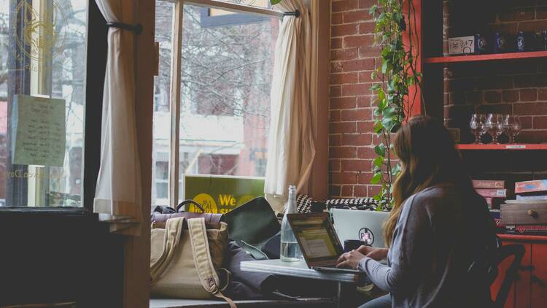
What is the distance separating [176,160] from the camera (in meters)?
4.33

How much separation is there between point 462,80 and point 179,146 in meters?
1.84

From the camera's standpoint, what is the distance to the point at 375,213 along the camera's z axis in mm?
2977

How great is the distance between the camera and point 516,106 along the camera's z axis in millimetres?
4258

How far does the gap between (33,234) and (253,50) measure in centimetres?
244

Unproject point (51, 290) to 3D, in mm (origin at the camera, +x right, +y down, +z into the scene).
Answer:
(-852, 522, 2678)

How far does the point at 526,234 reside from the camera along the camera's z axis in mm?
3783

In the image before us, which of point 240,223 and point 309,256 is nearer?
point 309,256

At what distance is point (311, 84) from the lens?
4.76 m

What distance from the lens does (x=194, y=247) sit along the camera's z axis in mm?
3449

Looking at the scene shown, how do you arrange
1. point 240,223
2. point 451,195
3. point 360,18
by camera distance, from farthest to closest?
1. point 360,18
2. point 240,223
3. point 451,195

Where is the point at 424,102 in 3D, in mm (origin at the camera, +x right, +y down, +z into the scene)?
(914, -312, 4238)

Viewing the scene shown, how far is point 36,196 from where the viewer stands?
8.72 feet

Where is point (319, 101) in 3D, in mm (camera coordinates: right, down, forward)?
(313, -363, 4789)

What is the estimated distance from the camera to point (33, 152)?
8.64 ft

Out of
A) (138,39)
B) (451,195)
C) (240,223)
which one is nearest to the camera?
(451,195)

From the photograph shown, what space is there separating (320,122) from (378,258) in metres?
2.13

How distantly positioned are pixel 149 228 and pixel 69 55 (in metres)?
0.77

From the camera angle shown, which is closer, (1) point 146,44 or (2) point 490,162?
(1) point 146,44

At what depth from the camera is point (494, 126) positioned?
4.06m

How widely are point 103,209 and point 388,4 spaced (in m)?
2.44

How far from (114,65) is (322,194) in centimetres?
234

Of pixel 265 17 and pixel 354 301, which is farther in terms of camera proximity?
pixel 265 17
